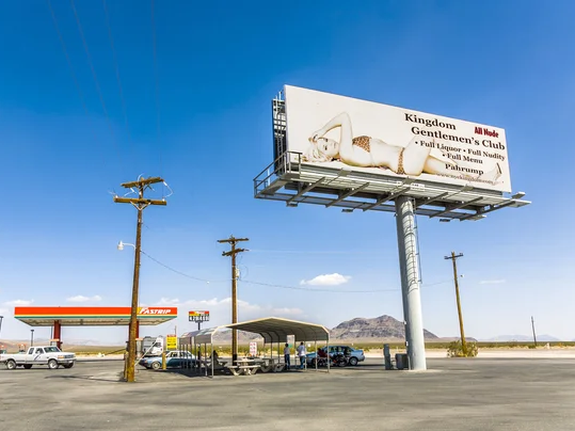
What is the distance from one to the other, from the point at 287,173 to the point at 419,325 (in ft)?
39.4

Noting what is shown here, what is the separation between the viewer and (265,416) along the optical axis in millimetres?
12184

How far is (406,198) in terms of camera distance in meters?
29.8

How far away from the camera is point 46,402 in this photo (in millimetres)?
15798

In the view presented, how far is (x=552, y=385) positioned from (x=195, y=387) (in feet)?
47.1

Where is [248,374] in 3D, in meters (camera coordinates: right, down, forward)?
(-2.31, 9.36, 28.20)

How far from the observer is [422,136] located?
1187 inches

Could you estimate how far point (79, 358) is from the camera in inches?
2600

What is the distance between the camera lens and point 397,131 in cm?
2932

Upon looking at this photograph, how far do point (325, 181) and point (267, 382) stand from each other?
10776 millimetres

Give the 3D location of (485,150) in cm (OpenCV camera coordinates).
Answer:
(1334, -434, 3217)

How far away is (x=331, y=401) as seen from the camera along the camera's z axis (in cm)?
1492

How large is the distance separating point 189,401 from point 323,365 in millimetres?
22444

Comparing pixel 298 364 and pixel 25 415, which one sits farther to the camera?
pixel 298 364

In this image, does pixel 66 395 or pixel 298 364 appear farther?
pixel 298 364

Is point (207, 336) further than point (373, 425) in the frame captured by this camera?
Yes

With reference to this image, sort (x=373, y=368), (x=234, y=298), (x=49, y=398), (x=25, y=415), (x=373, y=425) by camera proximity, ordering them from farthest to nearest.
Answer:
(x=234, y=298) → (x=373, y=368) → (x=49, y=398) → (x=25, y=415) → (x=373, y=425)

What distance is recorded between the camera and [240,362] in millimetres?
28597

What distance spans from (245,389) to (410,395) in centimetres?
665

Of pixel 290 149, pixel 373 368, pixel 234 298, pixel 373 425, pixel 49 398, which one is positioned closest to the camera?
pixel 373 425

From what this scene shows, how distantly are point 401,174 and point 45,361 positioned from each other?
106 feet

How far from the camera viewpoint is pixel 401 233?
29475mm

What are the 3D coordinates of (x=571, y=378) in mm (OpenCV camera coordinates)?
(12945, 7414, 21817)
